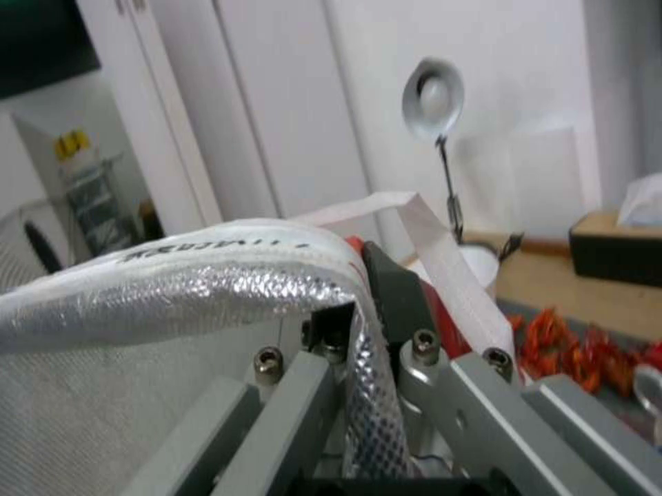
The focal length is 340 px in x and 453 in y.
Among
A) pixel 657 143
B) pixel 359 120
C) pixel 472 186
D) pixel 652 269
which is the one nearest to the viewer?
pixel 652 269

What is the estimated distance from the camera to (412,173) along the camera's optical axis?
3.790 feet

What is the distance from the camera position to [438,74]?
2.065ft

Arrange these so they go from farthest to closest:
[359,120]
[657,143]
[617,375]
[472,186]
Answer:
[359,120]
[472,186]
[657,143]
[617,375]

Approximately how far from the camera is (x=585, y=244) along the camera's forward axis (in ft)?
2.09

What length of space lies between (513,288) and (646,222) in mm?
251

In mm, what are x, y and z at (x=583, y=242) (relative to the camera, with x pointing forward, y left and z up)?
(640, -489, 12)

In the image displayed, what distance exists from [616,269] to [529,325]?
0.618 ft

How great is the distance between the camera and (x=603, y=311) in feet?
1.99

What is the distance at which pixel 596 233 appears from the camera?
0.62 m

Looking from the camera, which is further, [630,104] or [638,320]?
[630,104]

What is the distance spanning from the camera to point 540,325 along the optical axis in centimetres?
58.1

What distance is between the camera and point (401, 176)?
121.6cm

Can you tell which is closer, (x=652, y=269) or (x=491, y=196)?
(x=652, y=269)

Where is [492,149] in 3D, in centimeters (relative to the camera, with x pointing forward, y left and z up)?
(86.0, -41.6, 19.8)

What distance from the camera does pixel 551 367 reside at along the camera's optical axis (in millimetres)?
527

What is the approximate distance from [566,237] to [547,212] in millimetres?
58

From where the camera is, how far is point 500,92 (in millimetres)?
790

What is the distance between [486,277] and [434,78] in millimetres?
311

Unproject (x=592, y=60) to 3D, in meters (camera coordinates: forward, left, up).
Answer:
(0.633, -0.501, 0.275)

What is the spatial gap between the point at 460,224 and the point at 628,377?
471 mm

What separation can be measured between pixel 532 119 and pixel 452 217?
0.827 ft

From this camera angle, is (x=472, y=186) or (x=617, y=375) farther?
(x=472, y=186)
